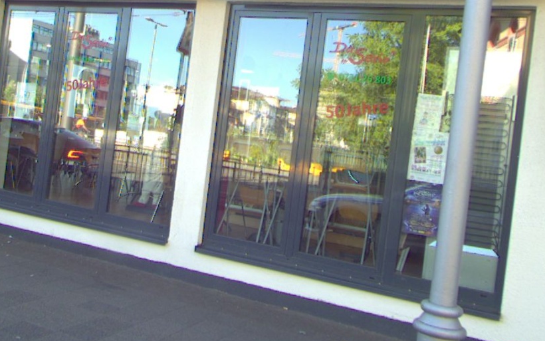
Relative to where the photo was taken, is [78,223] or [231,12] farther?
[78,223]

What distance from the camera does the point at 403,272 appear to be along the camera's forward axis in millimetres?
6368

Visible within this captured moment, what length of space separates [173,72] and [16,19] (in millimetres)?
9403

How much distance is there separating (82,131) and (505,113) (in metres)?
10.0

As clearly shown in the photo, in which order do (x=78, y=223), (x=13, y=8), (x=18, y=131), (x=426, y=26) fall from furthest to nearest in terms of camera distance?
(x=18, y=131) → (x=13, y=8) → (x=78, y=223) → (x=426, y=26)

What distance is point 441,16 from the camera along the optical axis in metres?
5.82

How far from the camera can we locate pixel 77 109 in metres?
14.1

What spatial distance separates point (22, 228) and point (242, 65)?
3076 mm

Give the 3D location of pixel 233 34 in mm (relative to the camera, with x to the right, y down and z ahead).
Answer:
(-397, -1289, 6408)

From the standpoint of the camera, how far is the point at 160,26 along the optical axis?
565 inches

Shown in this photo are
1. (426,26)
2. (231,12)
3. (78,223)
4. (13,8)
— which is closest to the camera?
(426,26)

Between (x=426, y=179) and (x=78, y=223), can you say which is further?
(x=78, y=223)

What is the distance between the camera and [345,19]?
237 inches

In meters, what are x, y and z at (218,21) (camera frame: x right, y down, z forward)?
(-0.55, -1.41, 6.41)

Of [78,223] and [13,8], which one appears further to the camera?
[13,8]

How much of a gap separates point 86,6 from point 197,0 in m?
1.40

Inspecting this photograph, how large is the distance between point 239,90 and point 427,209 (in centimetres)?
217

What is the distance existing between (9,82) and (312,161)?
13.1 ft

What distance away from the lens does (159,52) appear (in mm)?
16327

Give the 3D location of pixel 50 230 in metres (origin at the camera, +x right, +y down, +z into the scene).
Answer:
(-2.47, 0.65, 7.07)

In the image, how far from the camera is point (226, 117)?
6440mm

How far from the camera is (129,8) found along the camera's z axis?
6.84 m

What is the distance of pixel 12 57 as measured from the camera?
7.68 metres
